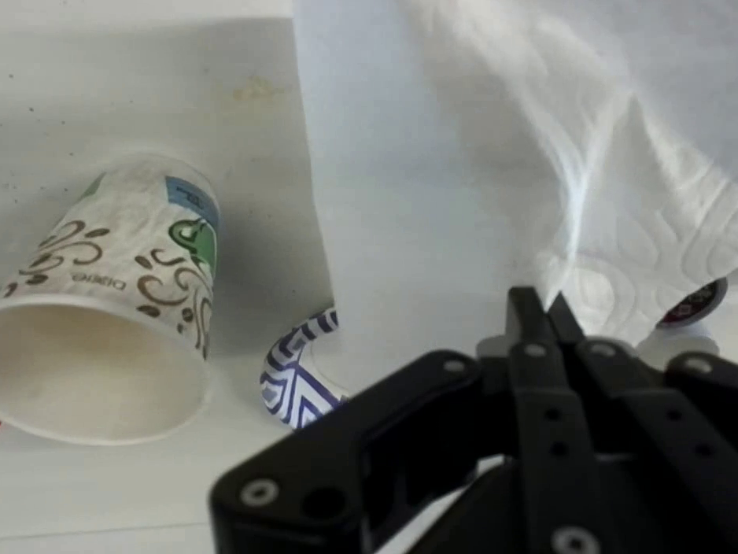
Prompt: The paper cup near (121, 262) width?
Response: 0.085 m.

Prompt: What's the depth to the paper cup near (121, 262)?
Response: 0.215 m.

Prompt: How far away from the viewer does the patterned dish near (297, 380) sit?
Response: 0.380 m.

